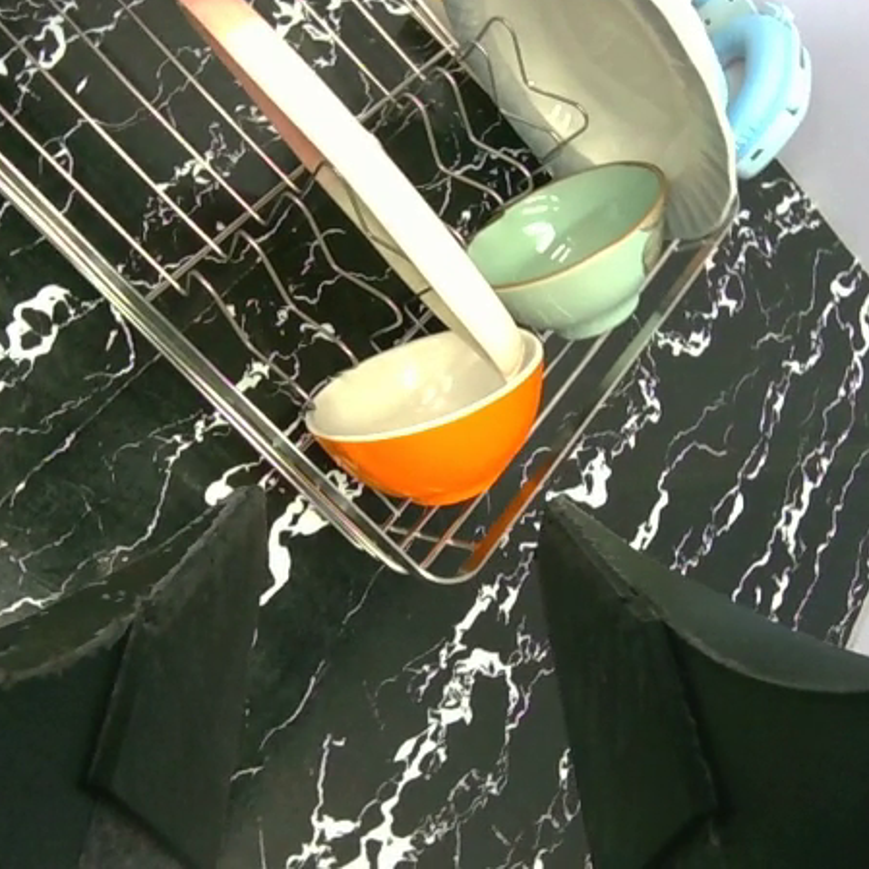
If this photo were printed mirror-reversed across a two-page spread, which page would the round white plate @ (591,57) be on, left or right?
=> left
The round white plate @ (591,57) would end up on which side, right or left, if the picture were turned through 360°?
=> right
